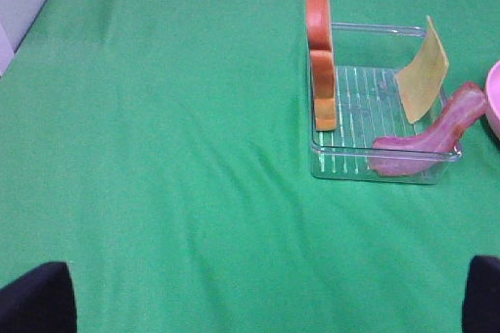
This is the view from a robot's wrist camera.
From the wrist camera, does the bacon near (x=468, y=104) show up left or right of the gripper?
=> right
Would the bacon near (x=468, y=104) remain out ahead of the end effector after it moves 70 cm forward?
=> no
